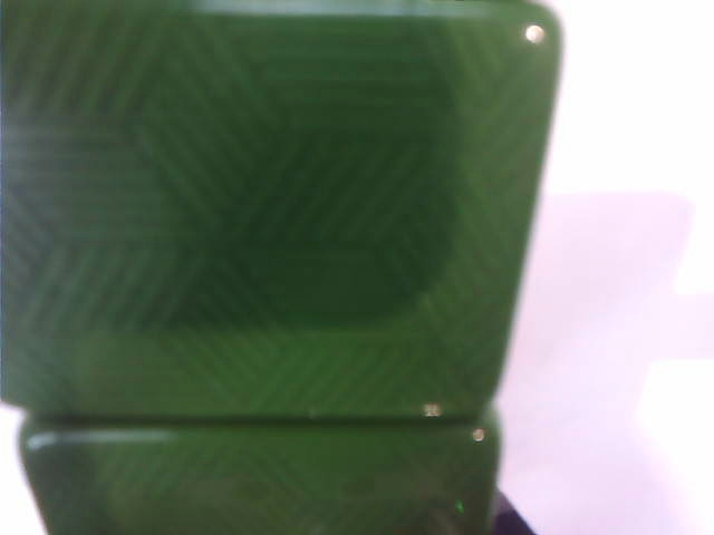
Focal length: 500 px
depth of point column 687, row 347
In centimetres, please. Tell me briefly. Answer: Roughly 9.4 centimetres.
How far is point column 308, row 136 located from point column 687, row 347? In centimetres, please. Answer in a sentence. Answer: That's roughly 9.0 centimetres.
Give me the range from the camera to point column 538, row 226. In centimetres, please. Tell me briefly. Answer: 8.3 centimetres or so.
How far is point column 644, row 285 from where the picture was taken? In centimetres, please. Answer in a sentence. Answer: The depth is 8.8 centimetres.
Determine the distance from point column 644, row 285 to point column 688, row 305. In centimetres, please. Tell me briefly. Answer: Around 1.0 centimetres.
Say how far point column 538, row 226 is from point column 566, row 108. In centimetres, please. Answer in a sentence. Answer: I'd say 1.9 centimetres.
At what distance from the camera does point column 688, row 210 appear? In centimetres, please. Answer in a sentence. Answer: It's roughly 8.2 centimetres from the lens.
